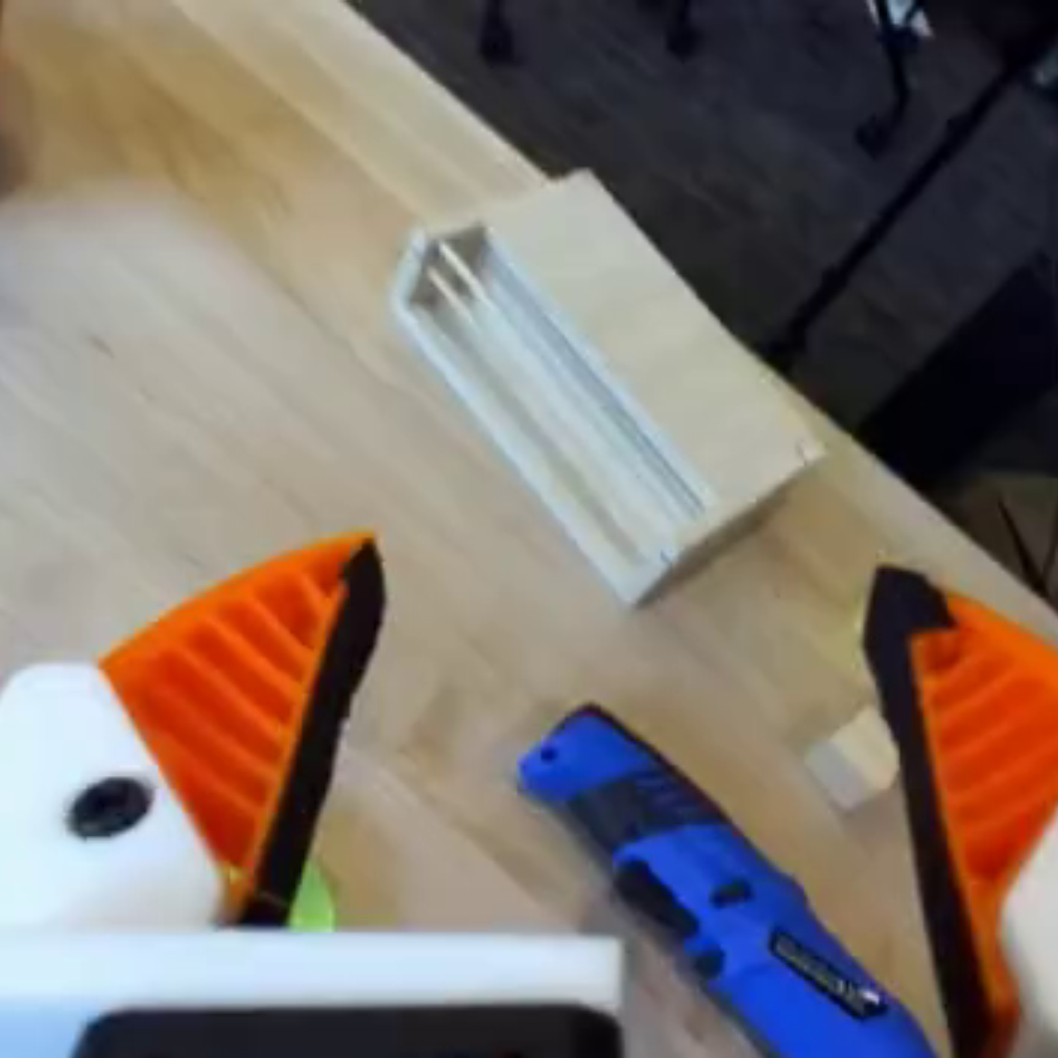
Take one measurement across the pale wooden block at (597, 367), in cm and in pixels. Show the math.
Real size ≈ 12.4 cm
Edges: (497, 451), (692, 288)
Apparent size = √((692 − 497)² + (451 − 288)²) = 254 px
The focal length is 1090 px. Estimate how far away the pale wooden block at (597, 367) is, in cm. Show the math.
Depth = focal length × real size / apparent size = 1090 × 12.4 / 254 = 53.2 cm
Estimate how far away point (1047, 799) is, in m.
0.153
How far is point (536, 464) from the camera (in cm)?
50.0
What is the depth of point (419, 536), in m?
0.467
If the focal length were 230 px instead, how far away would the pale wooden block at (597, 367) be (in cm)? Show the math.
Depth = focal length × real size / apparent size = 230 × 12.4 / 254 = 11.2 cm
